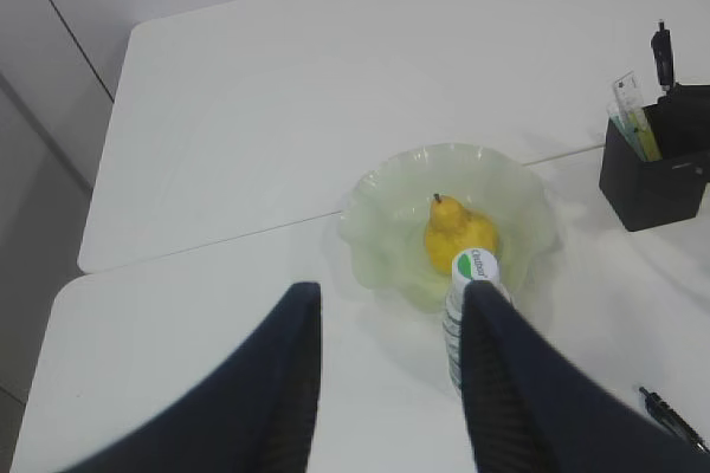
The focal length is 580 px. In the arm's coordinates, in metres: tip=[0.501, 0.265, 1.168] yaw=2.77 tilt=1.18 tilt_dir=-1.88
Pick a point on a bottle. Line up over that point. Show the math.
Bottle: at (475, 263)
Spot straight below the gripper: below the image
Gap right in the image ≈ 0.033 m
Gap up in the image ≈ 0.176 m
Image right, in the arm's axes = (cos(yaw), sin(yaw)) = (cos(2.77), sin(2.77)) = (-0.932, 0.363)
Image up, in the arm's axes = (-sin(yaw), cos(yaw)) = (-0.363, -0.932)
Move = gap right × image right + gap up × image up = 0.033 × (-0.932, 0.363) + 0.176 × (-0.363, -0.932) = (-0.095, -0.152) m
Goal = tip + move = (0.501, 0.265) + (-0.095, -0.152) = (0.406, 0.113) m
Length of the move = √((-0.095)² + (-0.152)²) = 0.179 m
Lined up before moving (within 0.02 m)? 0.179 ≥ 0.02, so no
